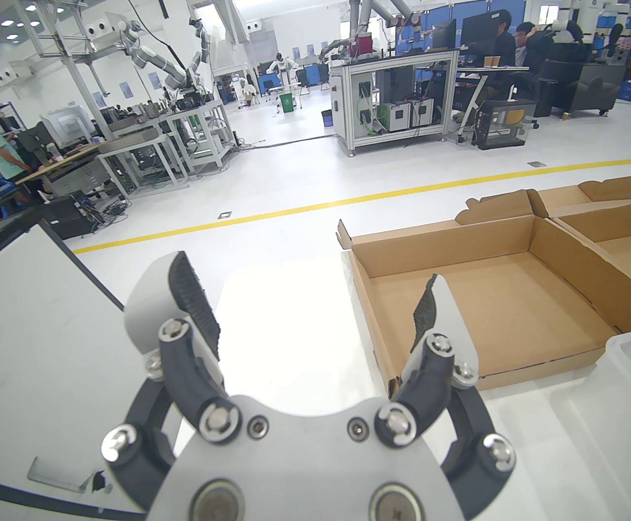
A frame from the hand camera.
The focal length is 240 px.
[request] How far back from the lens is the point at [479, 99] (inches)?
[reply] About 98.5 in.
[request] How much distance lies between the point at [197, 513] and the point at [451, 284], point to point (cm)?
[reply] About 41.2 cm.
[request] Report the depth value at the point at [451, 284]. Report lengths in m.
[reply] About 0.371 m.
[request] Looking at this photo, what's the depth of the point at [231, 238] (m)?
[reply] About 1.959 m.
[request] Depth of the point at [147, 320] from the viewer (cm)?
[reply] About 8.2 cm.
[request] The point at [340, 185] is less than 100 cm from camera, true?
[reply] No.
